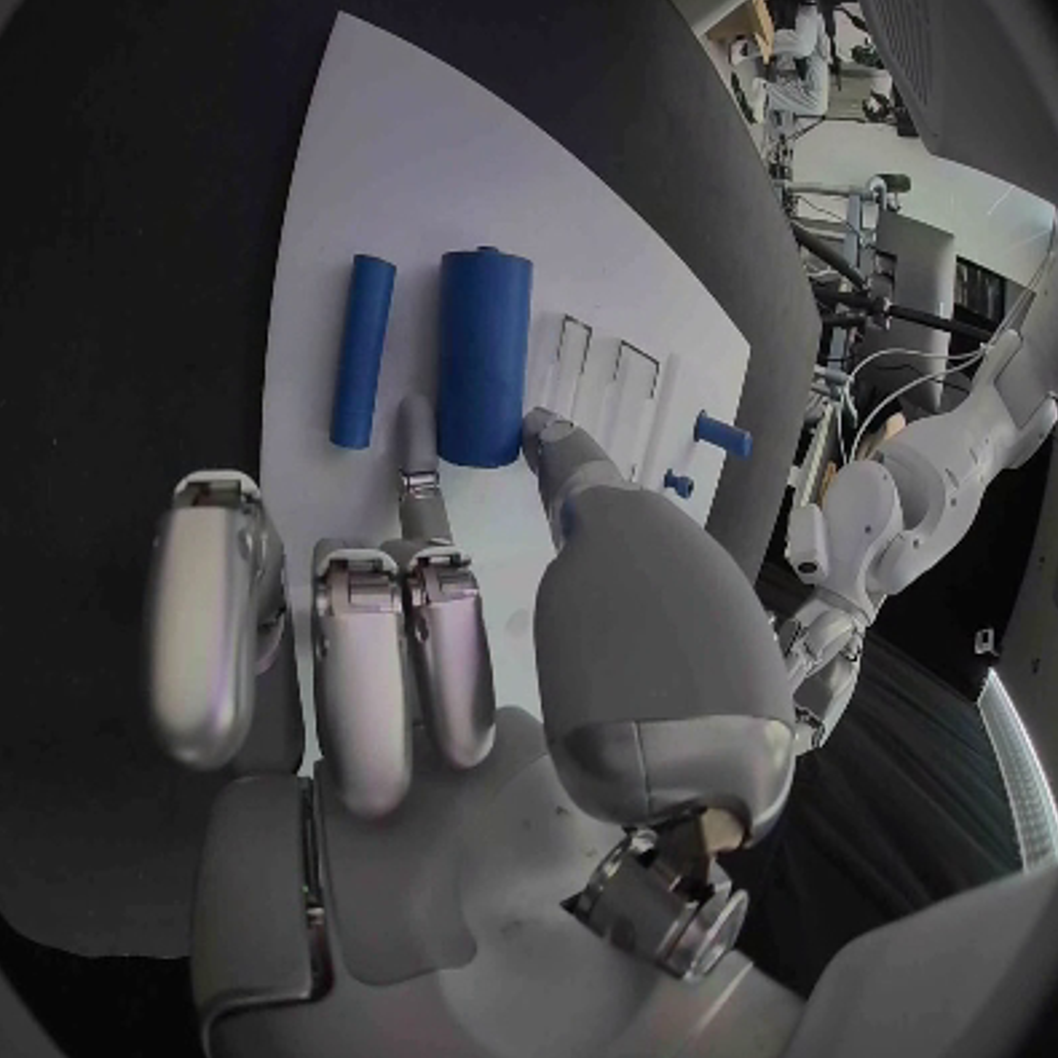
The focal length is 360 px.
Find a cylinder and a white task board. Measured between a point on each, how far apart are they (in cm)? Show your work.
Cylinder: pixel (486, 295), depth ≈ 11.3 cm
White task board: pixel (405, 162), depth ≈ 10.6 cm
Difference in the image plane ≈ 5.2 cm
Depth difference = 11.3 − 10.6 = 0.7 cm
Distance = √(difference in the image plane² + depth difference²) = √(5.2² + 0.7²) = 5.2 cm
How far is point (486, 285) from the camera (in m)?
0.112
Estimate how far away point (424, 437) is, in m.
0.131
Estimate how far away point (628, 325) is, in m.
0.191
